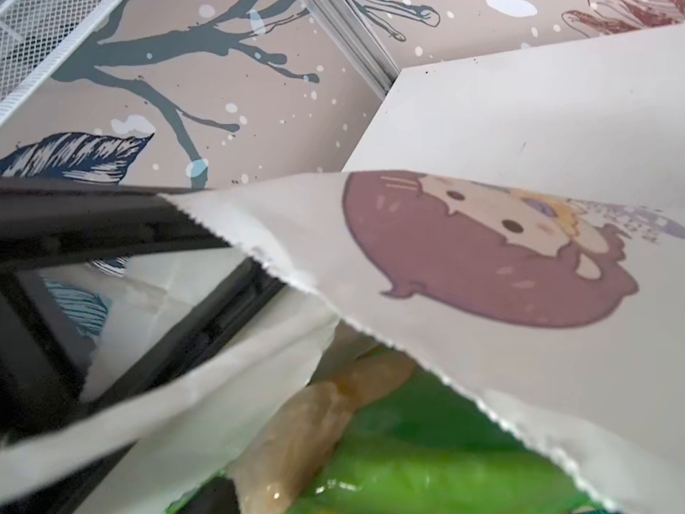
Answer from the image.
Q1. How far is point (x=348, y=62) from where the picture was taken?
A1. 30.3 inches

Q2. Point (x=52, y=251) and point (x=399, y=19): which one is nearer to the camera?
A2. point (x=52, y=251)

Q3. Tell me how far into the scene point (x=218, y=505) sits, measured from the camera.
A3. 3.8 inches

Q4. Quick one: depth of point (x=676, y=492)?
A4. 2.2 inches

Q5. Can you measure point (x=348, y=62) to point (x=52, y=251)?
A5. 28.7 inches

